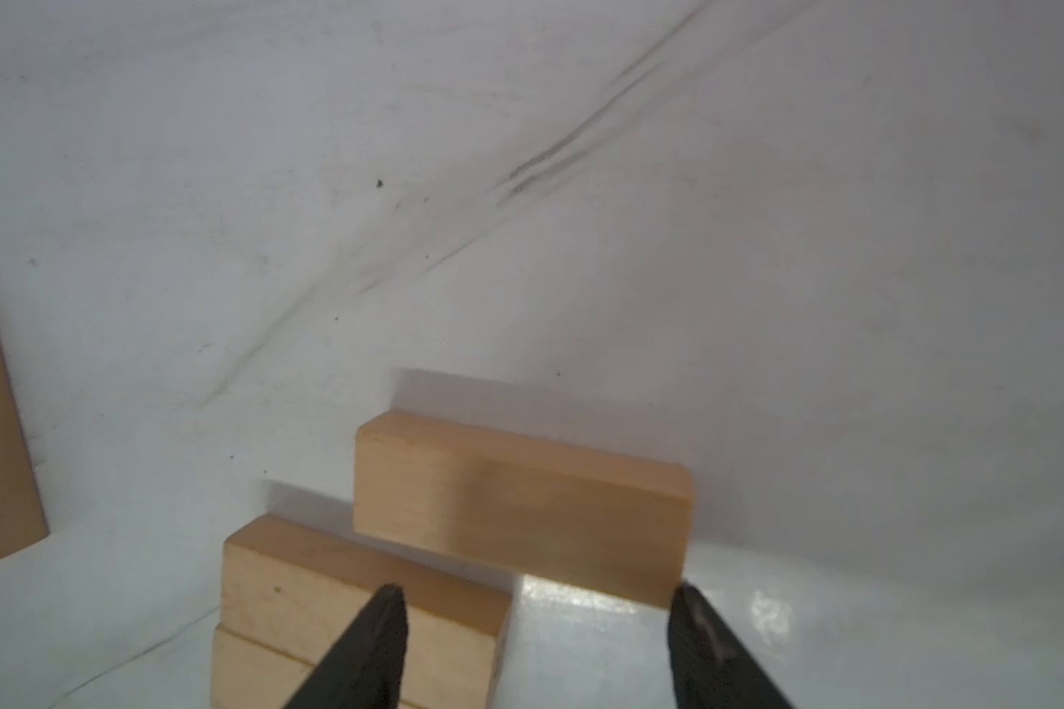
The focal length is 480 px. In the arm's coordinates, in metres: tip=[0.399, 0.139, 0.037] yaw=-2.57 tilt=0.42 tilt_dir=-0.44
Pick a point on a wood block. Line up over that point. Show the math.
Wood block: pixel (572, 514)
Where the gripper would land: (541, 575)
Error right in the image ≈ 0.007 m
Error up in the image ≈ 0.015 m
Image right, in the arm's axes = (cos(yaw), sin(yaw)) = (cos(-2.57), sin(-2.57)) = (-0.841, -0.541)
Image up, in the arm's axes = (-sin(yaw), cos(yaw)) = (0.541, -0.841)
Move = error right × image right + error up × image up = 0.007 × (-0.841, -0.541) + 0.015 × (0.541, -0.841) = (0.002, -0.016) m
Goal = tip + move = (0.399, 0.139) + (0.002, -0.016) = (0.401, 0.123) m
Distance to move = √(0.002² + (-0.016)²) = 0.016 m
Lined up before the move (within 0.02 m)? 0.016 < 0.02, so yes
